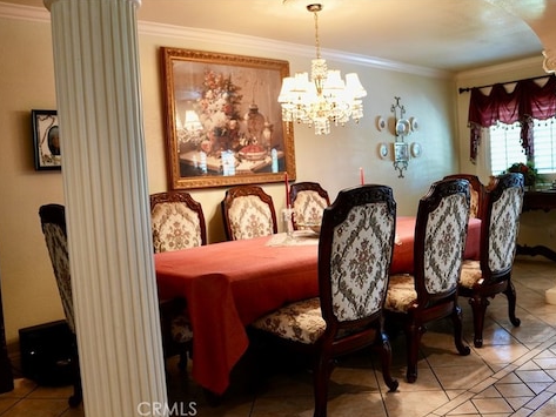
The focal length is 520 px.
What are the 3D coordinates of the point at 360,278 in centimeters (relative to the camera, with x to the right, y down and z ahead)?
(38, 32, 238)

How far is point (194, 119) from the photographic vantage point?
423cm

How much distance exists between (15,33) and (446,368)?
133 inches

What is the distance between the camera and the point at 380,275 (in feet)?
8.17

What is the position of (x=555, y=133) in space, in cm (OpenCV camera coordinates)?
(311, -84, 581)

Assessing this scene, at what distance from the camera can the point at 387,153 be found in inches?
231

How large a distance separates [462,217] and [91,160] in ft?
7.07

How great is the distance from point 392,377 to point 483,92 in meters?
4.67

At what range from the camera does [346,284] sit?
232 cm

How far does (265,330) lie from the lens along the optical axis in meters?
2.52

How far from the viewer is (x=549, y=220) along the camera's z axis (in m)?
5.95

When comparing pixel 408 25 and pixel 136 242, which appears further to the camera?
pixel 408 25

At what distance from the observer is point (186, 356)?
3.14 meters

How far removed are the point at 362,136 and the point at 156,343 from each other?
443 cm

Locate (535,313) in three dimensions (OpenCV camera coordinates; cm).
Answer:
(192, 78, 387)

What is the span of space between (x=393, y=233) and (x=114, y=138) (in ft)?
4.95

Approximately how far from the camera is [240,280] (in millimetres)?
2373

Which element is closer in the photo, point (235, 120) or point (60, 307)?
point (60, 307)

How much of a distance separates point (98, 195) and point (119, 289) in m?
0.27

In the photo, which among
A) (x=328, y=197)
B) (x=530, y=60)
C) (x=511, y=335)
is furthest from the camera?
(x=530, y=60)

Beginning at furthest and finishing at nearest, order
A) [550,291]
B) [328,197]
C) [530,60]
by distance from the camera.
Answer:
1. [530,60]
2. [328,197]
3. [550,291]

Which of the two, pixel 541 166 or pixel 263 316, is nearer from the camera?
pixel 263 316

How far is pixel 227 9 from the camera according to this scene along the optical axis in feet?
12.2
